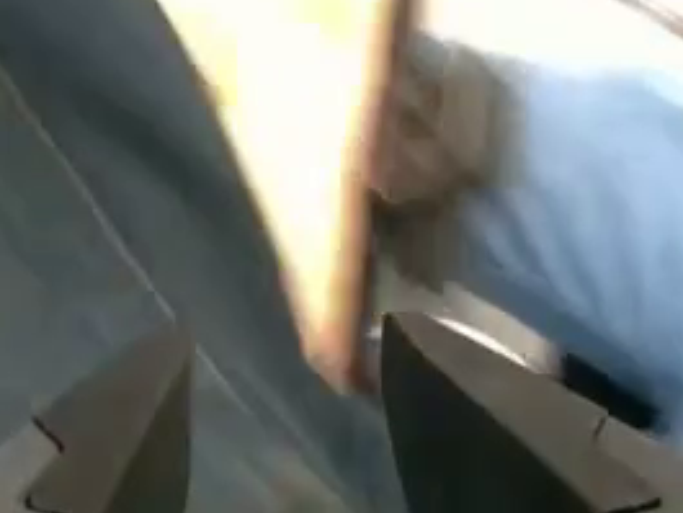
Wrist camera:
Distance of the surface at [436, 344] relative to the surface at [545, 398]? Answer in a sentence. It's about 0.017 m.
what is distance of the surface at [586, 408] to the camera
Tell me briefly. Maybe 0.081 m.
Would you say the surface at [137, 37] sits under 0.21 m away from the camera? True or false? False.
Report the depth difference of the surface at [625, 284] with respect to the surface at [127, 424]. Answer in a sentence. Depth difference is 0.452 m.
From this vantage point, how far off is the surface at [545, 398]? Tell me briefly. Estimated at 0.083 m.
